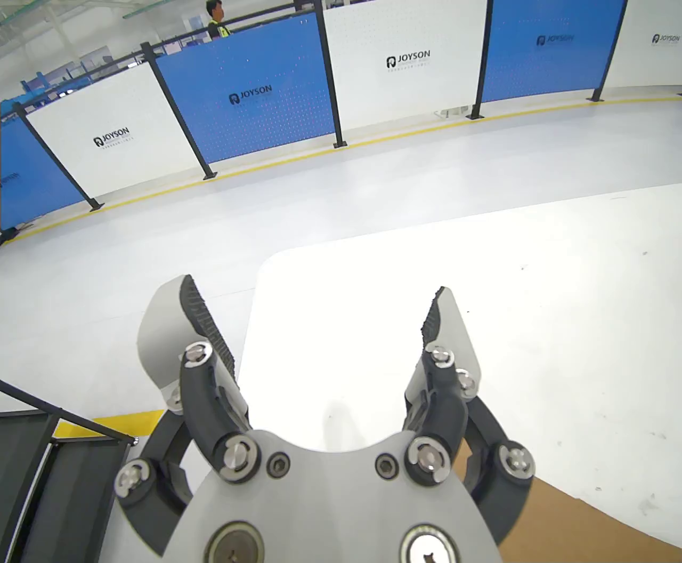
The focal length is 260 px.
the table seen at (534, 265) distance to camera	34.5cm.
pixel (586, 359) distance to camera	25.6cm.
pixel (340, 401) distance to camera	25.9cm.
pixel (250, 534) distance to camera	4.8cm.
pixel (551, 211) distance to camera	41.6cm.
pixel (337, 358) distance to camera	28.8cm.
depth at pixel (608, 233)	36.9cm.
